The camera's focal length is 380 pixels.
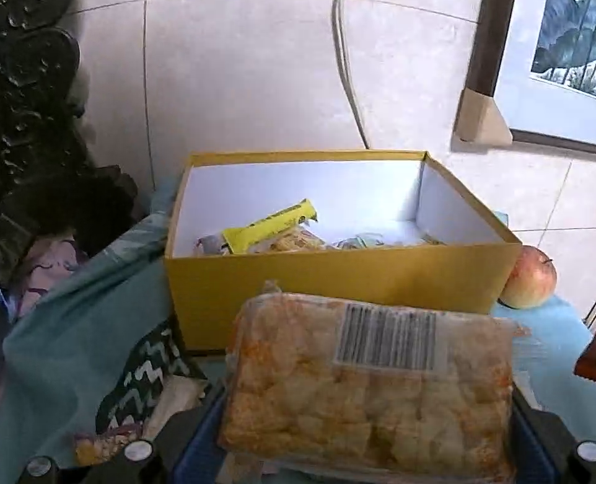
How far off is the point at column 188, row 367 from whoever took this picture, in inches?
13.3in
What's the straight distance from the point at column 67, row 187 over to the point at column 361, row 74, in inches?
16.7in
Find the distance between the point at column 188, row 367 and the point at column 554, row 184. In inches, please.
30.3in
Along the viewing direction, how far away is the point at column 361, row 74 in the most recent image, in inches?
19.8in
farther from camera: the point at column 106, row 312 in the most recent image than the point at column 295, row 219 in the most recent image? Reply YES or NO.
NO
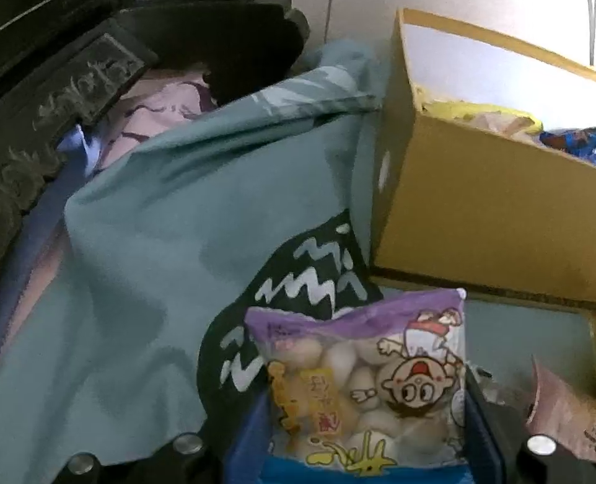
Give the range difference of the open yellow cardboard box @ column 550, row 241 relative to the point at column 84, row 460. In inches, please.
4.3in
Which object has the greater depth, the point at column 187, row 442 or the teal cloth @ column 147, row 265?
The teal cloth @ column 147, row 265
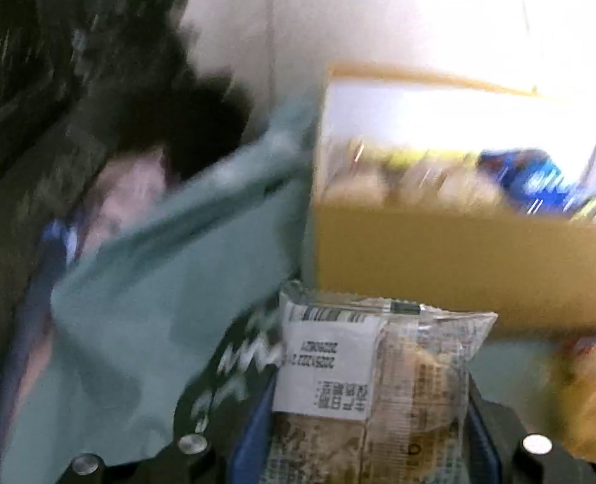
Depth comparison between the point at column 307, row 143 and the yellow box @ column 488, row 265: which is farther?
The point at column 307, row 143
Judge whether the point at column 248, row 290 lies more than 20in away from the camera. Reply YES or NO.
NO
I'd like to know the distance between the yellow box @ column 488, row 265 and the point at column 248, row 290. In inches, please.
6.5in
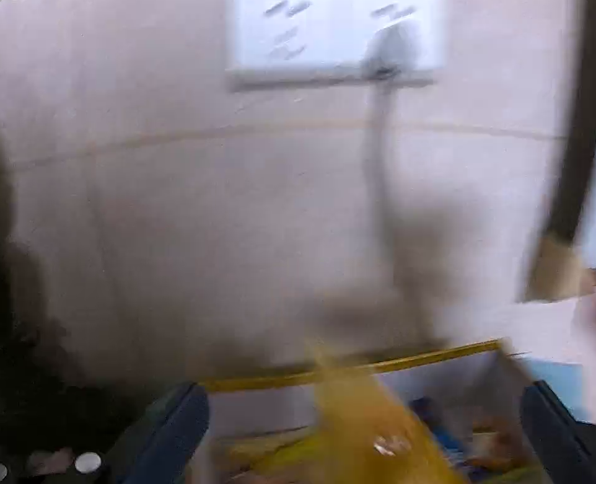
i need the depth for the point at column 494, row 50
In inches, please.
11.3in
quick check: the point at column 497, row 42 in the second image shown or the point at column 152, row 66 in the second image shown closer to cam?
The point at column 497, row 42 in the second image shown
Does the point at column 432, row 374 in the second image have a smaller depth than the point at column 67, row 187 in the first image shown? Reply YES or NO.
YES
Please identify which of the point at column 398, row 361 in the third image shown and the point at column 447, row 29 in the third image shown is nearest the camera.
The point at column 398, row 361 in the third image shown
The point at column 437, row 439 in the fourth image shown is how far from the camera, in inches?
12.7in
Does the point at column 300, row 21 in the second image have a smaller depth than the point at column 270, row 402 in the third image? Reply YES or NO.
NO
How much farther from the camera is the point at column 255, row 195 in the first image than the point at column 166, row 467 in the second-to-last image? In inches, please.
17.2in
